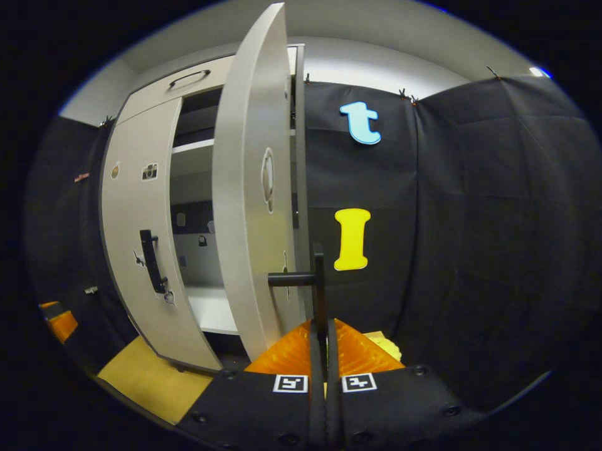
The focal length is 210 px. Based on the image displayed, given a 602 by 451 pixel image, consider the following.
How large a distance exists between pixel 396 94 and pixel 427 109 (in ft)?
0.542

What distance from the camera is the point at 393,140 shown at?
62.1cm

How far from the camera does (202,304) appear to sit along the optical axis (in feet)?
1.542

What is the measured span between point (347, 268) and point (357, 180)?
33.5 centimetres

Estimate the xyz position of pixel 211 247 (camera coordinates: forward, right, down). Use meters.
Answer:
(0.595, -0.290, 0.078)

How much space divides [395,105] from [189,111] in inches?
29.09

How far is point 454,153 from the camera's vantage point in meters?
0.580

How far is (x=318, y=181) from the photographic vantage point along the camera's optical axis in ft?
1.976

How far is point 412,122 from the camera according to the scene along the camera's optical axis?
627 mm

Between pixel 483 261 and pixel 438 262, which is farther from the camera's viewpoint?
pixel 438 262

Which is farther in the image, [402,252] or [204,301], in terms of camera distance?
[402,252]

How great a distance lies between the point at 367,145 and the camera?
0.608 metres

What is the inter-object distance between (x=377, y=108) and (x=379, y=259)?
0.653 m

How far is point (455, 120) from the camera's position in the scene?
0.531m

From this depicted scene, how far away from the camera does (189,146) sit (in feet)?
1.119

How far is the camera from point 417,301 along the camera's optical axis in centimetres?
70.0

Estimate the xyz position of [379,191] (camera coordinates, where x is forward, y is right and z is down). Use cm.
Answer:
(63.5, 26.5, -13.4)

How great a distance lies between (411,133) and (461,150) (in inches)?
8.83

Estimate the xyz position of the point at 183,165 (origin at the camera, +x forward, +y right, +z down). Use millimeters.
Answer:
(450, -320, -184)

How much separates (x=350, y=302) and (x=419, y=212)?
1.566ft
